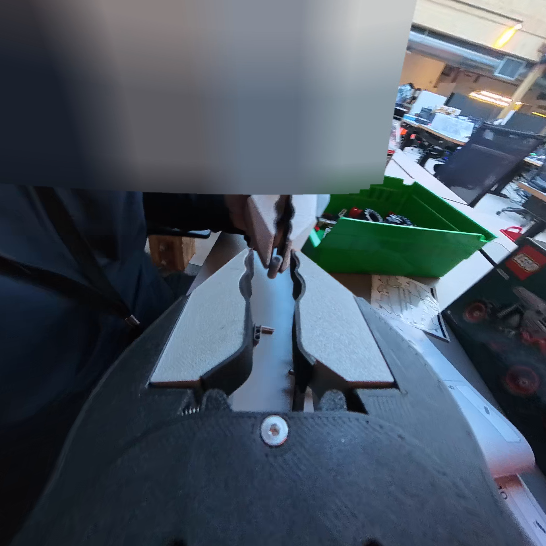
From the camera's point of view, which is nearer: the surface at (x=318, y=209) or the surface at (x=270, y=333)? surface at (x=318, y=209)
please estimate depth for the surface at (x=302, y=401)
(Unit: millimeters) Number only. 207
Estimate the camera's range to the surface at (x=535, y=165). (Unit: millimeters) Number only. 3747
What's the camera-distance offset of the surface at (x=430, y=296) beyond the surface at (x=416, y=449), in millimeters? Number only. 332
How much distance lies between the surface at (x=302, y=401) and the surface at (x=430, y=296), point to point, in millimeters? Number only. 300
